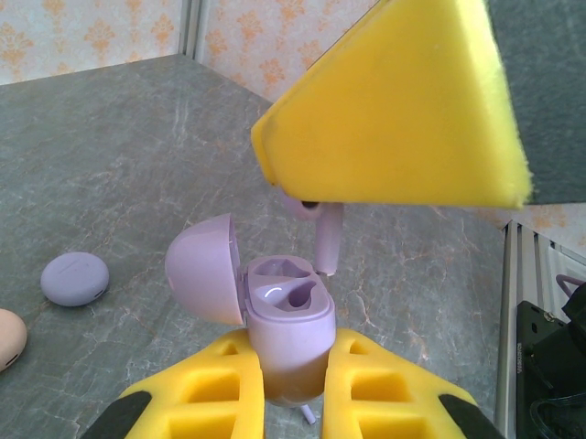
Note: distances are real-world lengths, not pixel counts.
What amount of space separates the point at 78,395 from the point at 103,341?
0.04 m

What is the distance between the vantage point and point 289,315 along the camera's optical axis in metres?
0.08

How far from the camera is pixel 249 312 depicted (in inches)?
3.08

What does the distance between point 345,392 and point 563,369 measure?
1.351ft

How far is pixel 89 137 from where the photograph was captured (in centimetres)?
45.5

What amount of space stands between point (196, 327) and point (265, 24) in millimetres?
595

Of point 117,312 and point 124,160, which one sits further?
point 124,160

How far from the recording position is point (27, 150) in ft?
1.33

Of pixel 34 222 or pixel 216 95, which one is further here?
pixel 216 95

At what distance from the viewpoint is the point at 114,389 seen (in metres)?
0.26

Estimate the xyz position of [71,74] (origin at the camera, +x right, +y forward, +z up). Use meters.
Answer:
(-0.336, 0.553, 0.226)

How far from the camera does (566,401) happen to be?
35.6 cm

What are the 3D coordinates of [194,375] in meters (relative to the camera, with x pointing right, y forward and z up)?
(-0.018, 0.068, -0.029)

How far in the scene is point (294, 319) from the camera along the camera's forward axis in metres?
0.07

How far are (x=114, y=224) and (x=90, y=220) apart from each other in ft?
0.08

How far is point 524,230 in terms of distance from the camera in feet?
2.03

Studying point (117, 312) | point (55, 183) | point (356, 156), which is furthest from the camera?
point (55, 183)
